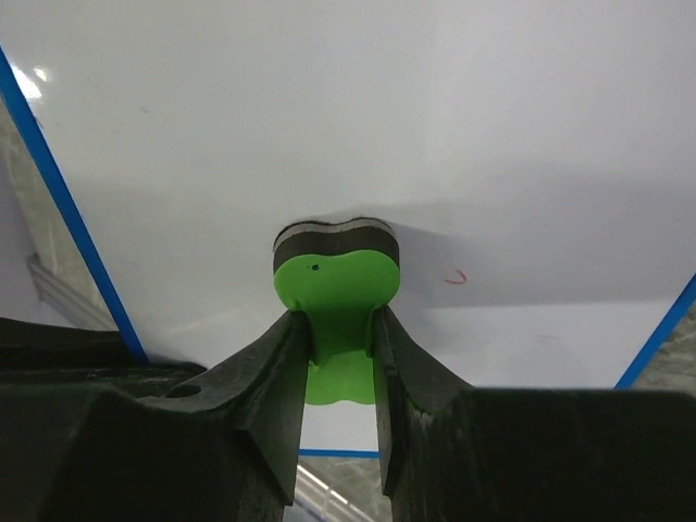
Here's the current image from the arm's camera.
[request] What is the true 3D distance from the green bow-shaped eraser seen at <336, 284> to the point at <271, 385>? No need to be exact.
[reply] about 0.05 m
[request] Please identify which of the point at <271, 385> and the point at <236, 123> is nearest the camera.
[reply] the point at <271, 385>
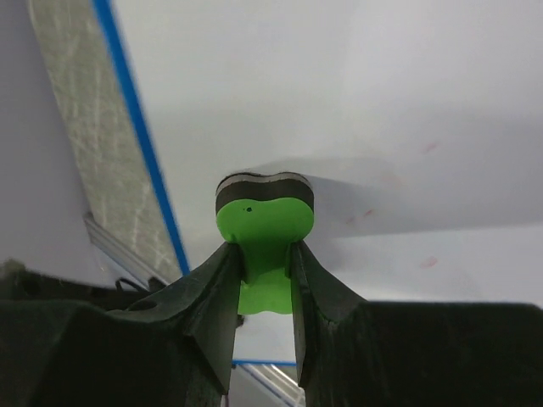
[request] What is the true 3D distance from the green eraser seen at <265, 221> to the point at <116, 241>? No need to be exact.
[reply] about 0.56 m
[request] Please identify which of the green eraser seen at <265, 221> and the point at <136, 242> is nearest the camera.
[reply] the green eraser seen at <265, 221>
